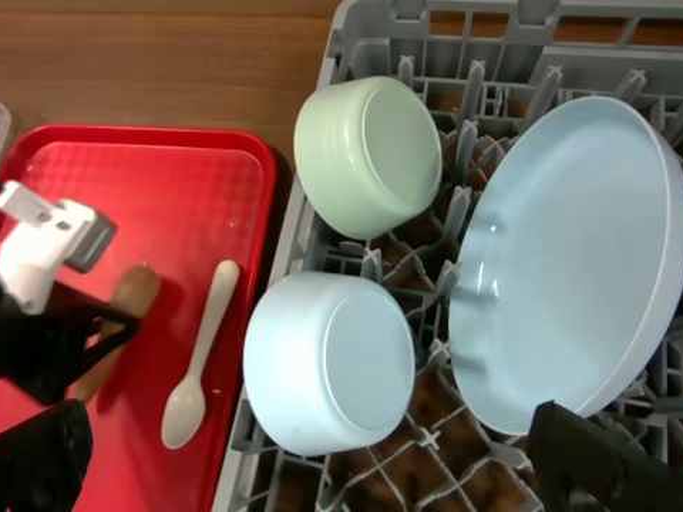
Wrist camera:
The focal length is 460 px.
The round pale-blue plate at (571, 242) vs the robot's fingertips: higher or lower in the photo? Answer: Higher.
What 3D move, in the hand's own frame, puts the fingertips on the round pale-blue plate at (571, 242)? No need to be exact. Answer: 15 cm to the right, 4 cm down, 18 cm forward.
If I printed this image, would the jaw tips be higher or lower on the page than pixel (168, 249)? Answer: Lower.
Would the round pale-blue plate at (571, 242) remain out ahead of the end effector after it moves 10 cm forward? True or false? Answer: true
